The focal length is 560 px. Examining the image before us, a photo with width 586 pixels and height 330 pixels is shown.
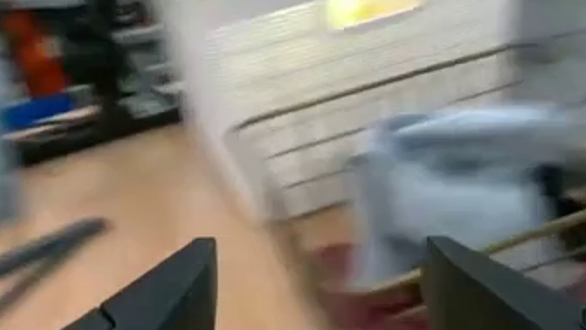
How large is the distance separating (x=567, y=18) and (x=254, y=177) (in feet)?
11.94

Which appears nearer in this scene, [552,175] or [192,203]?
[552,175]

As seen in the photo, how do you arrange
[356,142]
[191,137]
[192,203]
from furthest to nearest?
1. [191,137]
2. [192,203]
3. [356,142]

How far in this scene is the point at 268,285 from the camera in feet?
1.43

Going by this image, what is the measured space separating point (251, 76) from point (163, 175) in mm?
257

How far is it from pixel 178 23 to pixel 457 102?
0.827ft

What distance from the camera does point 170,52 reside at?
629mm

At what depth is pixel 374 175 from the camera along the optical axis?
1.095 feet

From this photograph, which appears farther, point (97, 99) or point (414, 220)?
point (97, 99)

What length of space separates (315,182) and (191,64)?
0.15 meters

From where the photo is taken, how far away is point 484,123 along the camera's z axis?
12.30 inches

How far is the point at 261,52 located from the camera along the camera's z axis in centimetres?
42.7

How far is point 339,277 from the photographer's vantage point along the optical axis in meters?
0.41

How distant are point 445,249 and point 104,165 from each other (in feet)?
2.16

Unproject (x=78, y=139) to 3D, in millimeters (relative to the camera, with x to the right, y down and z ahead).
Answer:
(-296, -36, 753)

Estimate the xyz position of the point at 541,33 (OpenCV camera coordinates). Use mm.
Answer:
(1474, -782, 3393)

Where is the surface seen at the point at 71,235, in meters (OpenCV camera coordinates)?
(-0.219, 0.070, 0.539)

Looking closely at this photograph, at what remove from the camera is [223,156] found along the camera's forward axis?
0.54m

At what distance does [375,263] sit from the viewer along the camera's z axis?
0.34m

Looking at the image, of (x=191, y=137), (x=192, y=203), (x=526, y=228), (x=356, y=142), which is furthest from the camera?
(x=191, y=137)

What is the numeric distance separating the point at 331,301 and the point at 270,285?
7.1cm

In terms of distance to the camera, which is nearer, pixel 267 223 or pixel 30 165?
pixel 267 223

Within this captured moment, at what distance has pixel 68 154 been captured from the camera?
0.76 m
